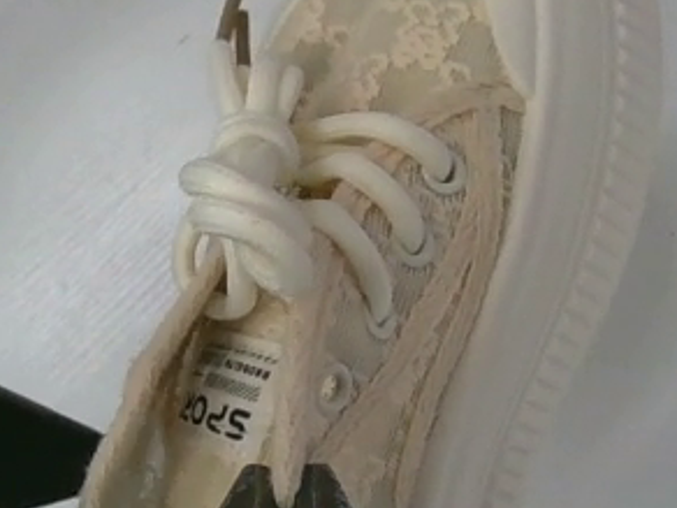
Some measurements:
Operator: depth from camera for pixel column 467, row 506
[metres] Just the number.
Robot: 0.161
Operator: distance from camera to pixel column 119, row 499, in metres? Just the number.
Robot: 0.165
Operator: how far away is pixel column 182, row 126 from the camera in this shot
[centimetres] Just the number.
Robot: 38.8
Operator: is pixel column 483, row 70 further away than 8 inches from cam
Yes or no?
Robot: no
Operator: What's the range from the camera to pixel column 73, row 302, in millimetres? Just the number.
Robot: 380
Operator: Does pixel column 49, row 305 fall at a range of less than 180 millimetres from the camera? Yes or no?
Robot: no
